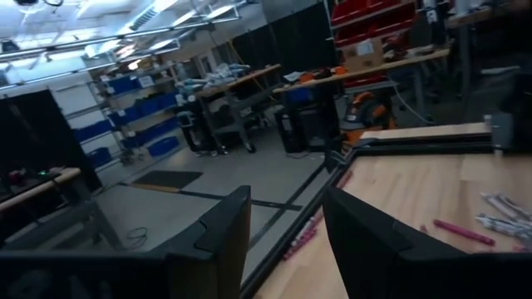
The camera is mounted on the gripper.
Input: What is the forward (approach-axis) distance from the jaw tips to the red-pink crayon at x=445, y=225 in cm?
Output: 26.6 cm
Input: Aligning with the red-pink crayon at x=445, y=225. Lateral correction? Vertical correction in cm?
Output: Right: 27.5 cm, down: 20.2 cm
